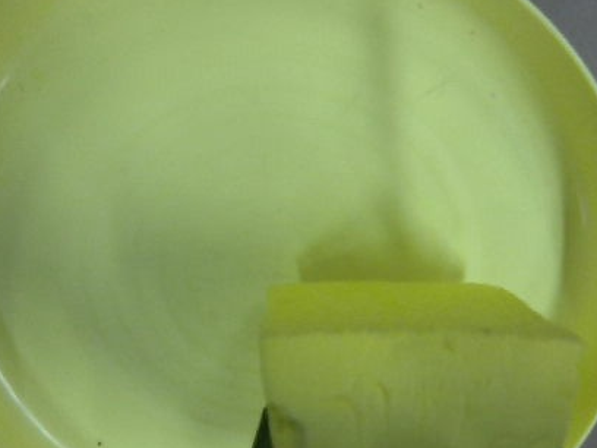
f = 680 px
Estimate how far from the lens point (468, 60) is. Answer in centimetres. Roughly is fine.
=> 16
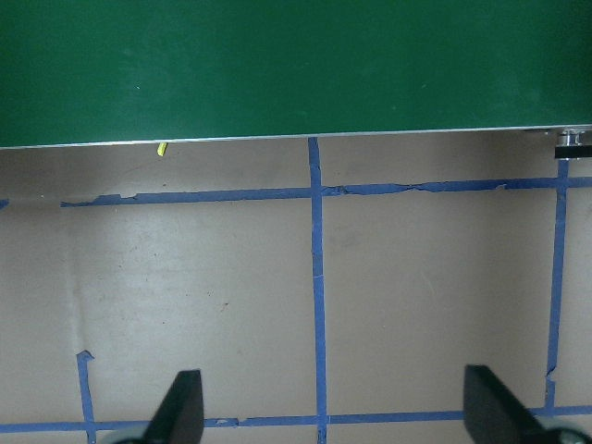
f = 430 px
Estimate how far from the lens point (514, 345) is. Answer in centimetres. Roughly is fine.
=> 44
